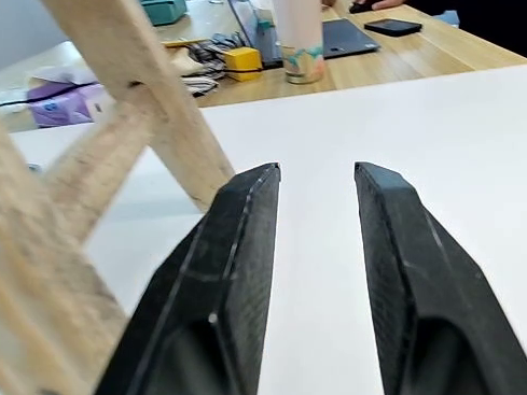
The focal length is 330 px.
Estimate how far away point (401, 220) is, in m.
0.07
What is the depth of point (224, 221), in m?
0.07
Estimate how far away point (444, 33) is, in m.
0.78
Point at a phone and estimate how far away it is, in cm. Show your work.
Pixel: (389, 27)
Opposite edges: (366, 24), (419, 31)
Size in the image = √((419 - 366)² + (31 - 24)²) = 53 px
Real size ≈ 13.1 cm
Depth = focal length × real size / size in the image = 330 × 13.1 / 53 = 81.6 cm
